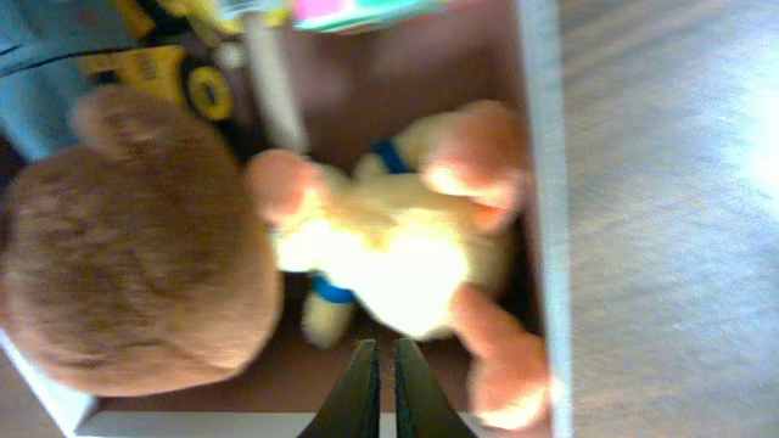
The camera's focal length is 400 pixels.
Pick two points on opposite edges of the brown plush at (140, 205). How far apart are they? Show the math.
Actual size ≈ 9.1 cm
Endpoints: (140, 94), (140, 394)
Apparent size = 394 − 94 = 300 px
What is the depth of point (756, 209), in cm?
16.4
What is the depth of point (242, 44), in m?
0.171
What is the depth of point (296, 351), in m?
0.187
